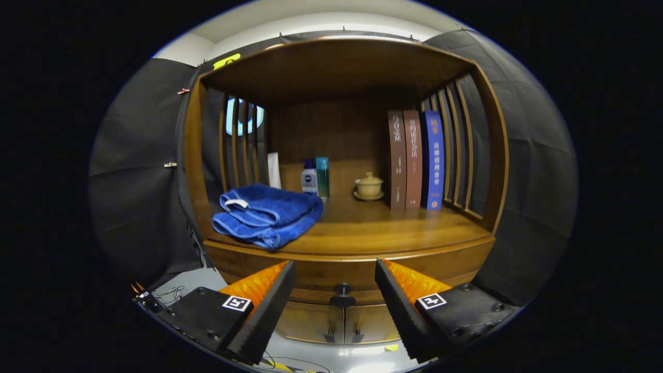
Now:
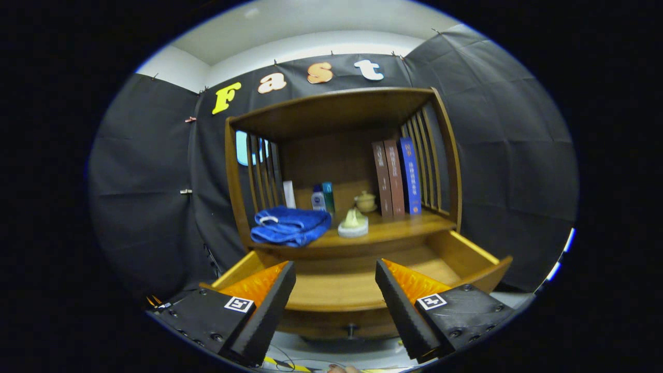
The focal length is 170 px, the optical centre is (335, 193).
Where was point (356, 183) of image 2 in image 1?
[359, 162]
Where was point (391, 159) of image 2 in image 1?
[412, 135]
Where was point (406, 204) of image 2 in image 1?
[424, 196]
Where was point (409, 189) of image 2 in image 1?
[430, 177]
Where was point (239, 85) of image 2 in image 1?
[238, 55]
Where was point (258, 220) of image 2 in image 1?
[223, 203]
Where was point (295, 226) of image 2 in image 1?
[268, 217]
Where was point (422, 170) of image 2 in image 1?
[447, 155]
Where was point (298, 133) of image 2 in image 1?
[292, 94]
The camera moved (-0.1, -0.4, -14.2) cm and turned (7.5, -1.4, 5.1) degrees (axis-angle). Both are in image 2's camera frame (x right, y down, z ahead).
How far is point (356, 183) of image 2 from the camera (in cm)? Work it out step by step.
Same point in image 1: (359, 162)
Lens distortion: small
Corrected for the turn = (359, 162) rotated by (-7.5, 1.4, -5.1) degrees = (361, 182)
Parallax in x = 361 - 356 = 5 px, too small to triangulate
Depth: about 68.2 cm
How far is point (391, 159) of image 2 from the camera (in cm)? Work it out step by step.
Same point in image 1: (412, 135)
Lens distortion: too large to triangulate
Depth: about 50.0 cm
